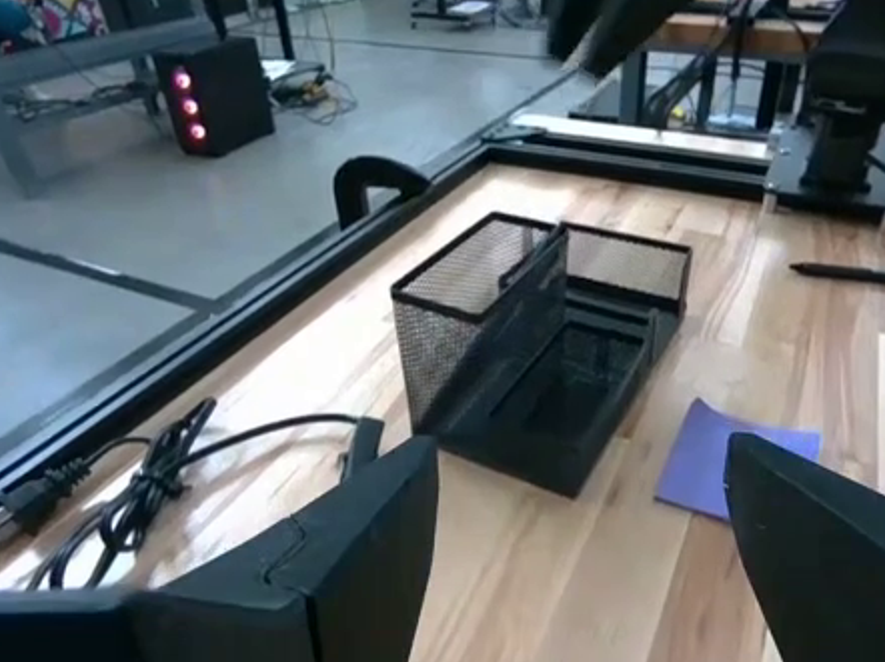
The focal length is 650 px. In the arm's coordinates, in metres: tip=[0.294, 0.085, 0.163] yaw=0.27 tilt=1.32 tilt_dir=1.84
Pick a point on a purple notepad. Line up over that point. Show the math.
Purple notepad: pixel (687, 489)
Spot straight below the gripper: below the picture
Gap right in the picture ≈ 0.070 m
Gap up in the picture ≈ 0.170 m
Picture right, in the arm's axes = (cos(yaw), sin(yaw)) = (cos(0.27), sin(0.27)) = (0.964, 0.267)
Picture up, in the arm's axes = (-sin(yaw), cos(yaw)) = (-0.267, 0.964)
Move = gap right * picture right + gap up * picture up = 0.070 * (0.964, 0.267) + 0.170 * (-0.267, 0.964) = (0.022, 0.183) m
New position = tip + move = (0.294, 0.085) + (0.022, 0.183) = (0.316, 0.268) m
Length of the move = sqrt(0.022^2 + 0.183^2) = 0.184 m
Lined up before moving (within 0.02 m)? 0.184 >= 0.02, so no
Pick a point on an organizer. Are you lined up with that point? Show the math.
Organizer: pixel (541, 309)
Spot straight below the gripper: below the picture
Gap right in the picture ≈ -0.008 m
Gap up in the picture ≈ 0.263 m
Picture right, in the arm's axes = (cos(yaw), sin(yaw)) = (cos(0.27), sin(0.27)) = (0.964, 0.267)
Picture up, in the arm's axes = (-sin(yaw), cos(yaw)) = (-0.267, 0.964)
Move = gap right * picture right + gap up * picture up = -0.008 * (0.964, 0.267) + 0.263 * (-0.267, 0.964) = (-0.078, 0.251) m
New position = tip + move = (0.294, 0.085) + (-0.078, 0.251) = (0.216, 0.336) m
Length of the move = sqrt((-0.078)^2 + 0.251^2) = 0.263 m
Lined up (within 0.02 m)? 0.263 >= 0.02, so no
